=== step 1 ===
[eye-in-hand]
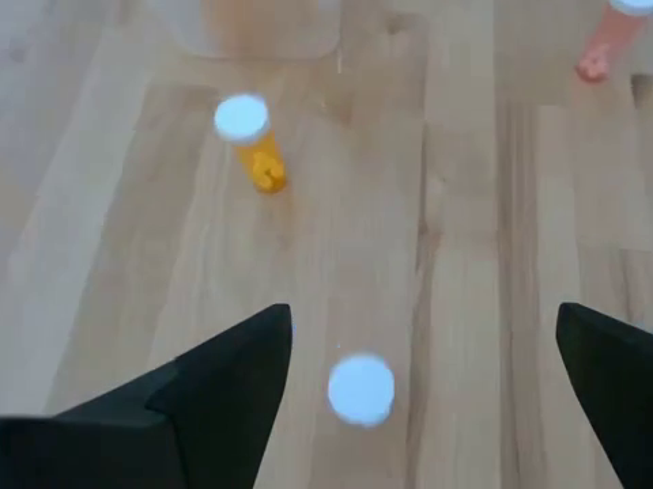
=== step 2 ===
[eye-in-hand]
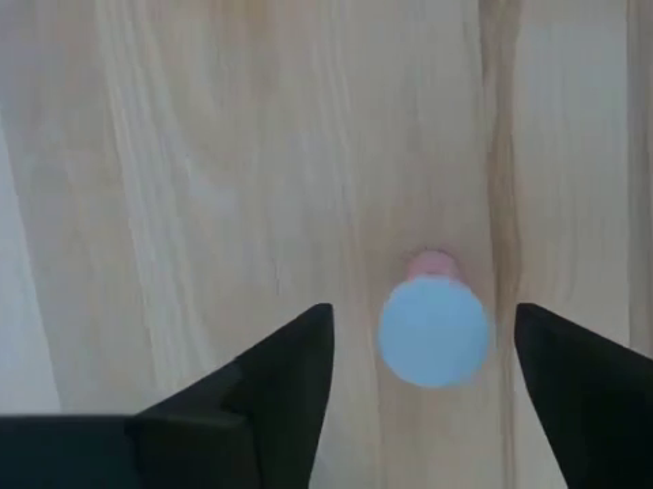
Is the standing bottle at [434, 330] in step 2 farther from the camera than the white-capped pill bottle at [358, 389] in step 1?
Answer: Nope
